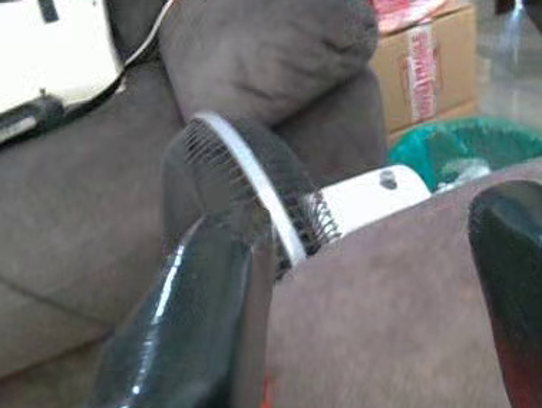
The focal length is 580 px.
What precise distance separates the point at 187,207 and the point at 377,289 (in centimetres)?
29.2

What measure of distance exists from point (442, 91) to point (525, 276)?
3.171 feet

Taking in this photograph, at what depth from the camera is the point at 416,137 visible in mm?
918

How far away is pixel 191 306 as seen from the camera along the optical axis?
0.217ft

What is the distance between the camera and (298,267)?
35.2 cm

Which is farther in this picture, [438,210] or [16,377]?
[16,377]

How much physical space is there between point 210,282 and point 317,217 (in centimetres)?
40.9

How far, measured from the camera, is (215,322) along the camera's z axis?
2.54 inches

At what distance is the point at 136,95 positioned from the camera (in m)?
0.92

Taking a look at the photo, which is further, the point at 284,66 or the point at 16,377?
the point at 16,377

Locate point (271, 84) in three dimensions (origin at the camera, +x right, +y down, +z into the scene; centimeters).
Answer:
(0.1, -13.7, 67.8)

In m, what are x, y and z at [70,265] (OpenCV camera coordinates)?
(-0.254, 0.078, 0.739)

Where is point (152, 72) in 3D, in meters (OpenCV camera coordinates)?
(-0.202, -0.222, 1.013)

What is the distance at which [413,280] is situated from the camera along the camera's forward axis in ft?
0.96

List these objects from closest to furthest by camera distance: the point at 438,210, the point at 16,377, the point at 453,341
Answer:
1. the point at 453,341
2. the point at 438,210
3. the point at 16,377

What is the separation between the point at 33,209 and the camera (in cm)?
75.8

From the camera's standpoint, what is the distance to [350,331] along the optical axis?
11.23 inches

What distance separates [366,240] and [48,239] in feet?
1.73

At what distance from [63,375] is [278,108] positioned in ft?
1.69

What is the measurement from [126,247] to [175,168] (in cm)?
21.0

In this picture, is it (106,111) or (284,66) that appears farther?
(106,111)

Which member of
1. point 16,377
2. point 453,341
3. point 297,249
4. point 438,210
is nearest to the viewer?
point 453,341

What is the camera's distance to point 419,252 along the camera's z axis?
1.009 feet
